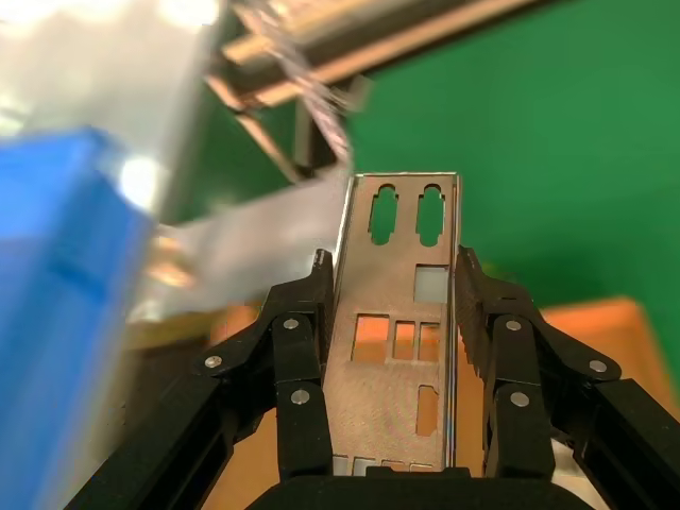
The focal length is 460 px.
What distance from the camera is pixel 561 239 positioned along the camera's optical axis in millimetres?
475

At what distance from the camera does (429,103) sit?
673mm

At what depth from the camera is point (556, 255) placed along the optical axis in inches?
18.43

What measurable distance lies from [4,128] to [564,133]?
60.4 cm

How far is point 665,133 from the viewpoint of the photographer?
482mm

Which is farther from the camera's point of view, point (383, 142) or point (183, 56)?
point (383, 142)

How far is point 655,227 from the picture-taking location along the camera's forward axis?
436mm

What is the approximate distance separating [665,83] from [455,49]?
0.306 meters

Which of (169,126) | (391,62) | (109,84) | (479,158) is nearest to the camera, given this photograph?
(169,126)

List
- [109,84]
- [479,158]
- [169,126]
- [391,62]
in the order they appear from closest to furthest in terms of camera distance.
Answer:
[169,126], [109,84], [479,158], [391,62]

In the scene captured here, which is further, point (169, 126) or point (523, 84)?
point (523, 84)

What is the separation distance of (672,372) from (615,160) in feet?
0.789

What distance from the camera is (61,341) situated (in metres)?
0.282

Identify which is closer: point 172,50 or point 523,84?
point 172,50

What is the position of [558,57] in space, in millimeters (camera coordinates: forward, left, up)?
(607, -296, 268)

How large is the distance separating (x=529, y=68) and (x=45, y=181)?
58.8cm

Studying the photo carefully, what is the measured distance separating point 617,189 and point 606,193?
0.041 ft

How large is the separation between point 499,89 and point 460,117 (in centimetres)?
6.5

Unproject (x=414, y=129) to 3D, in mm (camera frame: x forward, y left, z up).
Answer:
(661, -109, 181)

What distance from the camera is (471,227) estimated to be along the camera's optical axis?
1.749 feet

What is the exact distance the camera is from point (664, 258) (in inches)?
16.42

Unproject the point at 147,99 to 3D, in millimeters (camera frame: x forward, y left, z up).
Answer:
(398, 160, 130)

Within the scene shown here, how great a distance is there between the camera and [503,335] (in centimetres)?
11.4
